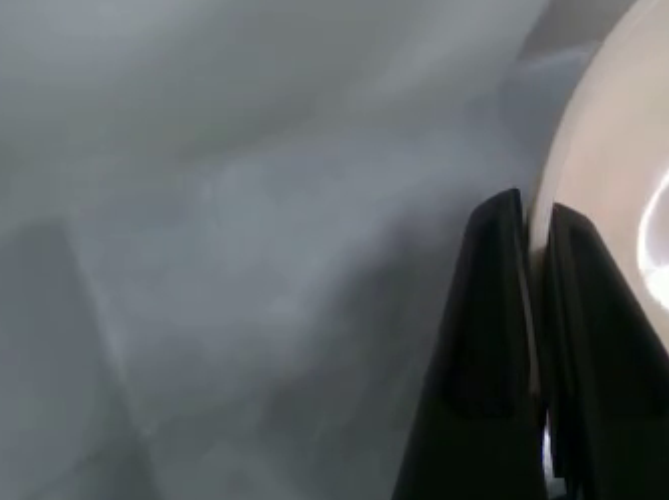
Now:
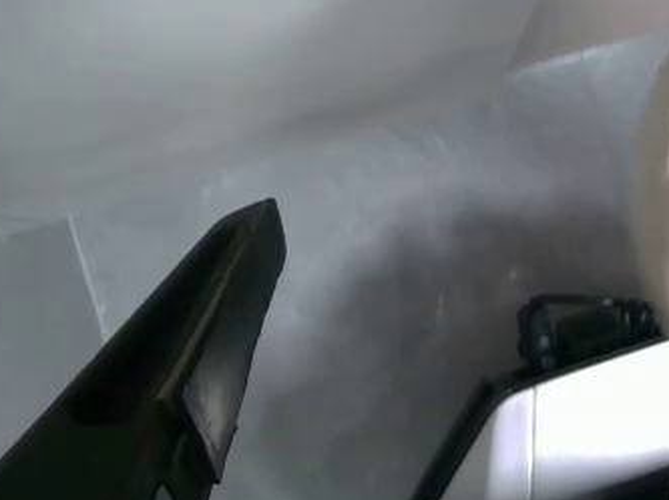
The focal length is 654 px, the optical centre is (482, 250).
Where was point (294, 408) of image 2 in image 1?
[294, 401]
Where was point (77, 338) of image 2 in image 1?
[77, 333]
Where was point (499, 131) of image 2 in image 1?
[495, 128]
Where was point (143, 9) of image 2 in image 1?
[197, 7]
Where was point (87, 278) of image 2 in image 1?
[85, 273]
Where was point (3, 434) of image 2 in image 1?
[11, 428]
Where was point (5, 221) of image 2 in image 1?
[11, 216]
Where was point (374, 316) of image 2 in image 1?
[373, 309]
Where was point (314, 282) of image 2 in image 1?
[313, 276]
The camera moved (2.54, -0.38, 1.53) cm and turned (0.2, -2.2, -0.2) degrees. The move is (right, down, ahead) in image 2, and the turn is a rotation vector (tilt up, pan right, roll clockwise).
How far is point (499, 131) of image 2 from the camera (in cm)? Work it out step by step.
Match in image 1: (495, 128)
Lens distortion: small
Corrected for the turn = (495, 128) rotated by (-0.2, 2.2, 0.2) degrees = (521, 130)
Shift in x = 521 − 499 = 22 px
Pixels from centre = 521 − 482 = 39 px
Depth = (focal length × move right − pixels from centre × move ahead) / shift = (654 × 2.54 − 39 × 1.53) / 22 = (1661.16 − 59.67) / 22 = 1601.49 / 22 = 72.8 cm
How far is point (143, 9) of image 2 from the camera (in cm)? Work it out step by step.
Match in image 1: (197, 7)
Lens distortion: small
Corrected for the turn = (197, 7) rotated by (-0.2, 2.2, 0.2) degrees = (228, 12)
Shift in x = 228 − 143 = 85 px
Pixels from centre = 228 − 482 = -254 px
Depth = (focal length × move right − pixels from centre × move ahead) / shift = (654 × 2.54 − (-254) × 1.53) / 85 = (1661.16 − (-388.62)) / 85 = 2049.78 / 85 = 24.1 cm
